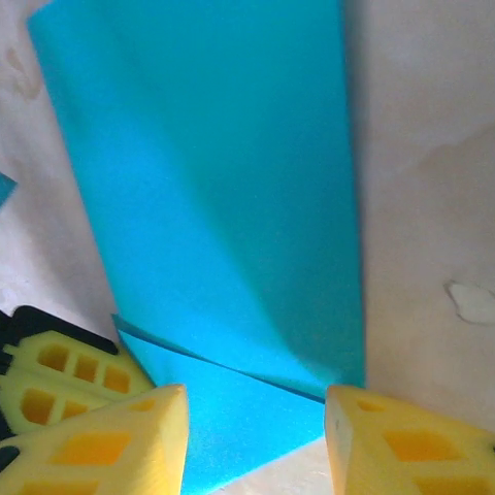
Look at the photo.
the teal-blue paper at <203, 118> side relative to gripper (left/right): Left
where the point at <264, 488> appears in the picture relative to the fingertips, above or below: Below
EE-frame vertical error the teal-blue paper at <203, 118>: Up: 5.9 centimeters
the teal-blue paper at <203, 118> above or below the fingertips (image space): Above
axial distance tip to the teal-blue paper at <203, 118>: 3.1 centimeters
